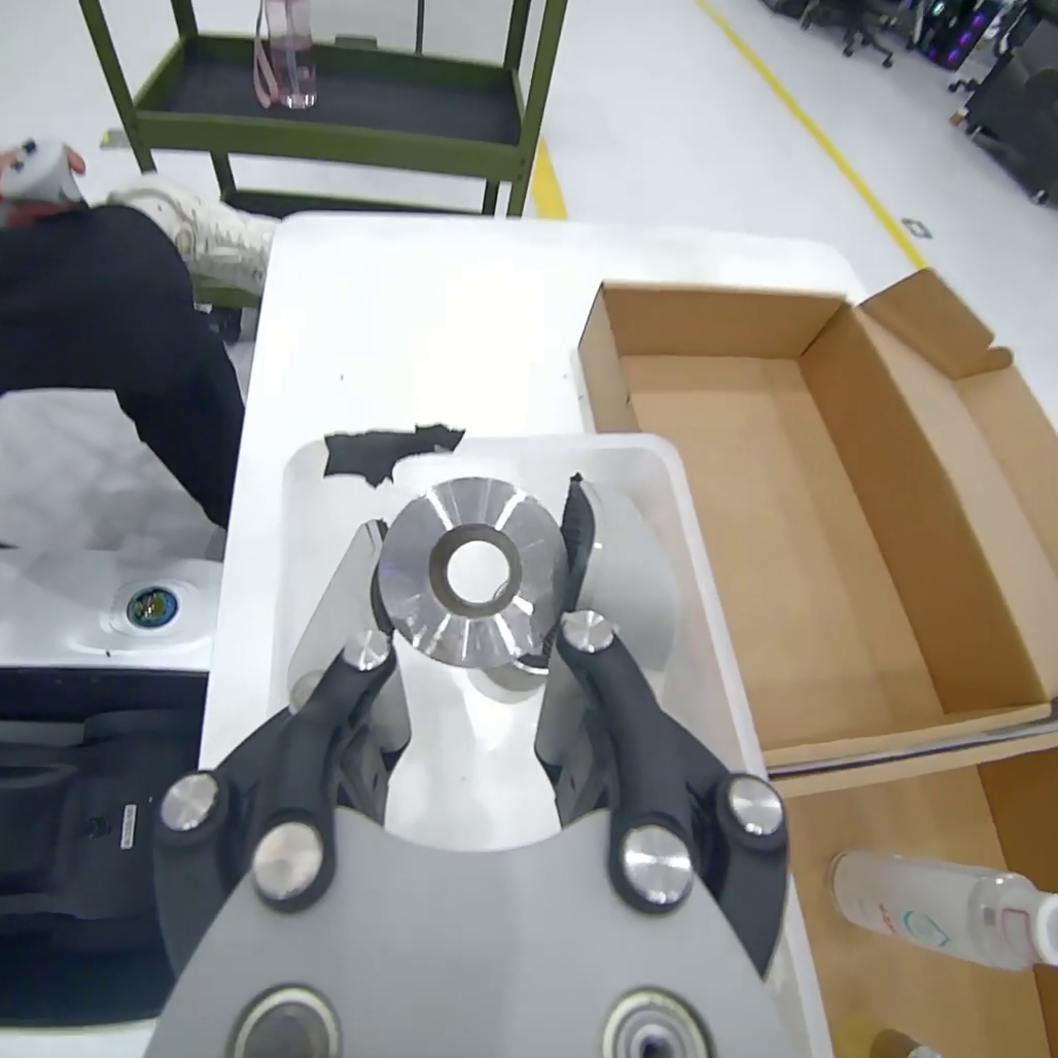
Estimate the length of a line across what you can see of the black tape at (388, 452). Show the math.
Actual span ≈ 6.2 cm
Edges: (326, 462), (451, 451)
Apparent span = √((451 − 326)² + (462 − 451)²) = 125 px
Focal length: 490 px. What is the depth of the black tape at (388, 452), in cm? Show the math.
Depth = focal length × actual span ÷ apparent span = 490 × 6.2 ÷ 125 = 24.3 cm
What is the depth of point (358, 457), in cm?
24.4
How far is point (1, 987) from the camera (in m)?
0.401
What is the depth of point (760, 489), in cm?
36.2
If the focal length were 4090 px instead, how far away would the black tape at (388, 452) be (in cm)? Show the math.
Depth = focal length × actual span ÷ apparent span = 4090 × 6.2 ÷ 125 = 202.9 cm
